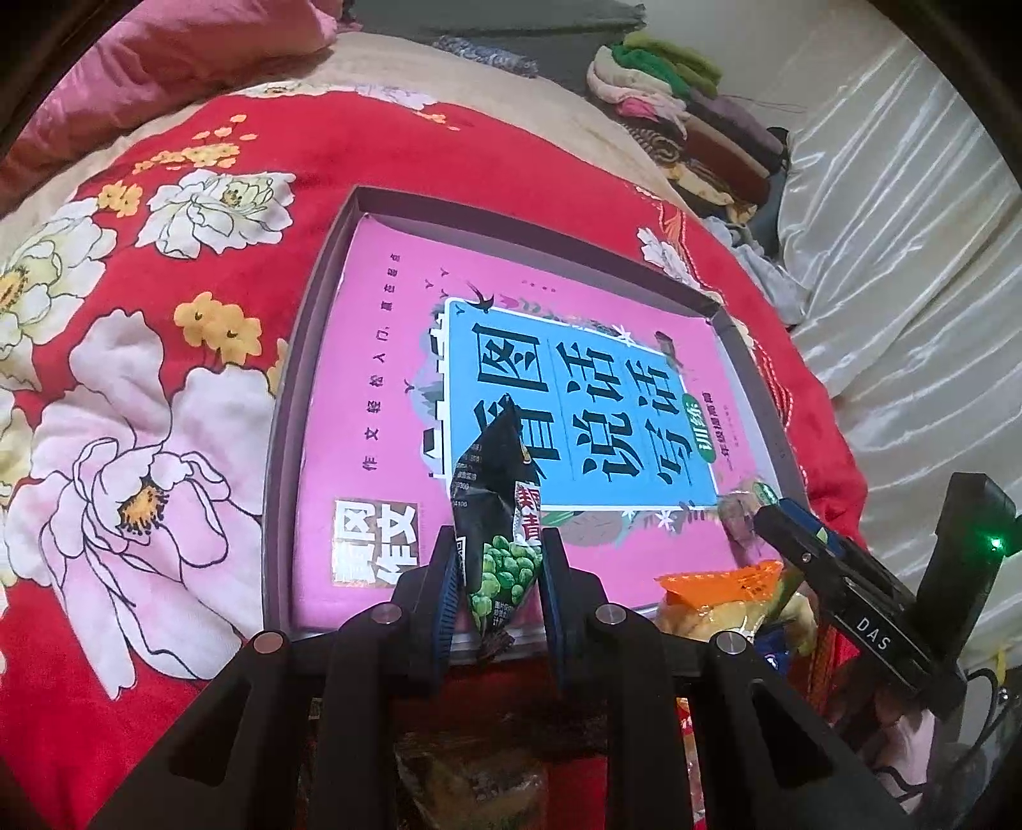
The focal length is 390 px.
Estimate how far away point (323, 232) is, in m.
0.19
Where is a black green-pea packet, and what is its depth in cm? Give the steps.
Pixel: (495, 488)
Edge pixels: (455, 532), (540, 521)
Size in pixels = sqrt((540 - 455)^2 + (532 - 521)^2) = 86 px
Physical size ≈ 2.4 cm
Distance from the camera = focal length * physical size / size in pixels = 390 * 2.4 / 86 = 10.9 cm
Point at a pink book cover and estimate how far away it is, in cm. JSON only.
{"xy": [633, 433], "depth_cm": 20.7}
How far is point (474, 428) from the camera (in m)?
0.17
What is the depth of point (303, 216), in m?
0.19
